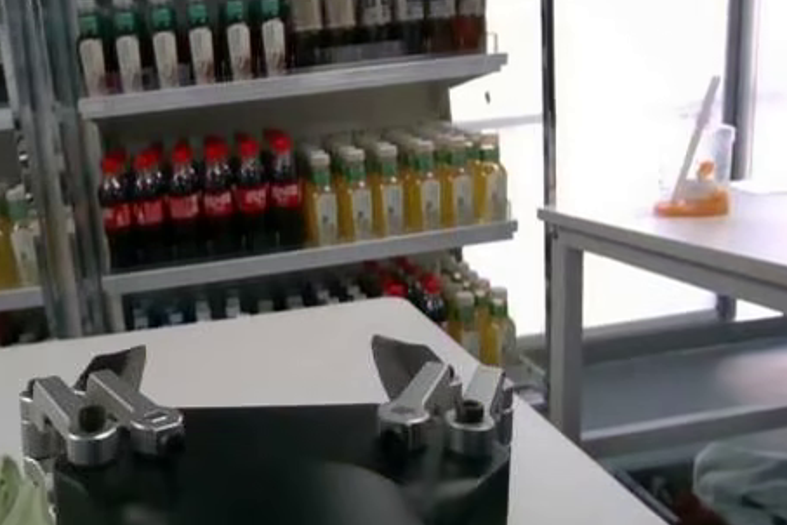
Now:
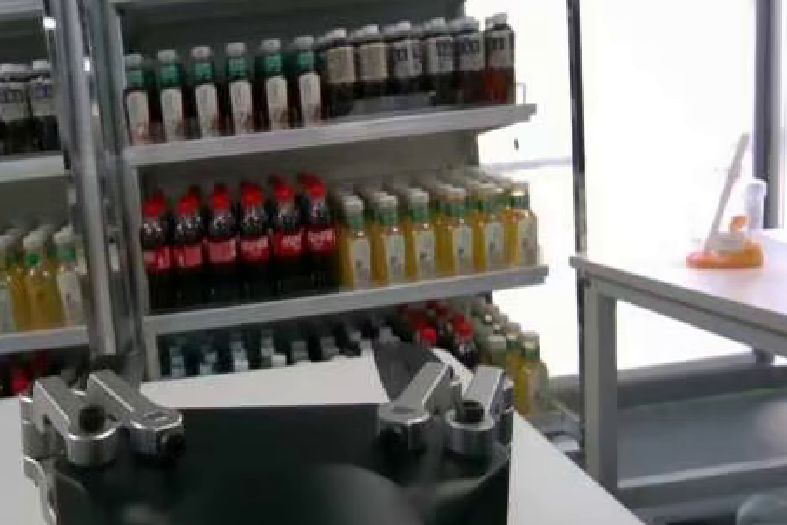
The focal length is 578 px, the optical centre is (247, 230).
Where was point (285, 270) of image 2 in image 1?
[249, 226]
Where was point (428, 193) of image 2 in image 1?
[396, 147]
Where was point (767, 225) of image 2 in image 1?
[734, 174]
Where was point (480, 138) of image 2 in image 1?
[451, 91]
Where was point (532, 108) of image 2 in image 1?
[503, 58]
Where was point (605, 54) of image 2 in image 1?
[579, 7]
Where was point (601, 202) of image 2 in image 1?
[573, 159]
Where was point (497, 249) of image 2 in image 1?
[466, 204]
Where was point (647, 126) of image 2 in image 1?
[619, 81]
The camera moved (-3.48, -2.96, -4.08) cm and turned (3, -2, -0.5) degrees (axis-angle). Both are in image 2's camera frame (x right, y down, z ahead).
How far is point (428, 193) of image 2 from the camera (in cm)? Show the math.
Match in image 1: (396, 147)
Lens distortion: small
With the camera's turn undone = (396, 147) rotated by (-3, 2, 0.5) degrees = (417, 178)
Disparity in y = 178 − 193 = -15 px
Pixels from centre = 178 − 230 = -52 px
Depth = (focal length × move down − pixels from centre × move ahead) ÷ disparity = (578 × (-2.96) − (-52) × (-4.08)) ÷ (-15) = (-1710.88 − 212.16) ÷ (-15) = -1923.04 ÷ (-15) = 128.2 cm
